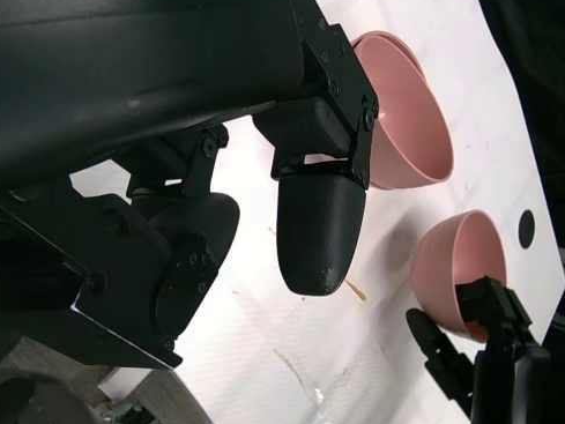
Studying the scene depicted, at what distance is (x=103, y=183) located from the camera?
268 mm

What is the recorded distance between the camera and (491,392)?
343mm

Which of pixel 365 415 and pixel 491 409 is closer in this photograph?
pixel 491 409

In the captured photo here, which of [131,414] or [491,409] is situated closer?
[491,409]

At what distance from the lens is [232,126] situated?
0.32 metres

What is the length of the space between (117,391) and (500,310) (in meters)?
0.84

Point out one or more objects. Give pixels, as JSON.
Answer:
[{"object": "held bowl", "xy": [458, 265]}]

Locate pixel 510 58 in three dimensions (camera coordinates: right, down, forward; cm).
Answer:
(45.0, -30.4, 86.9)

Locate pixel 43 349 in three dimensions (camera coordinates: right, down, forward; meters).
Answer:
(-0.448, 0.258, 0.888)

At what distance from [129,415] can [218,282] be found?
0.74 m

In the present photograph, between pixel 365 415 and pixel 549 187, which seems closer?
pixel 365 415

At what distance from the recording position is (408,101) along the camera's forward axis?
15.24 inches

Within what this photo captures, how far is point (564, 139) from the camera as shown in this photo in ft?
2.98

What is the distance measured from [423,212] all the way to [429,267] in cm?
10.1

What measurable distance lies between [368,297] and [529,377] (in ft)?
0.48

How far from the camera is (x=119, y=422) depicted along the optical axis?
2.970 ft

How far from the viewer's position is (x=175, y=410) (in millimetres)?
1058

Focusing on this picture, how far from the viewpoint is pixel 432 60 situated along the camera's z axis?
480 millimetres
